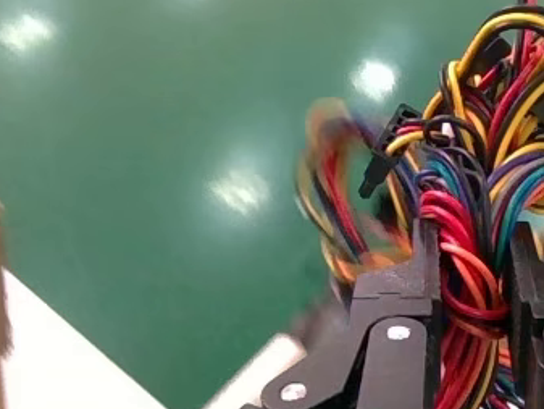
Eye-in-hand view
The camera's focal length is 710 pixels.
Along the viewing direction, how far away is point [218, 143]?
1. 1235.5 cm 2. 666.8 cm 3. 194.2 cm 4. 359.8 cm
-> 3.
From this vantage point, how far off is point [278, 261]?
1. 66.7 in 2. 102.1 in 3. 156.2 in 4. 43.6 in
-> 1.
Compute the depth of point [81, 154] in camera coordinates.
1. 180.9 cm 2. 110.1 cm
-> 1.
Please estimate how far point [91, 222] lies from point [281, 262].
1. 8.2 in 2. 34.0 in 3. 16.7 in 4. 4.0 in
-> 3.
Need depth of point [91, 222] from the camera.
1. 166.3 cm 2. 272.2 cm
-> 1.
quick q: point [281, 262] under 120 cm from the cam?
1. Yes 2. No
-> 2.
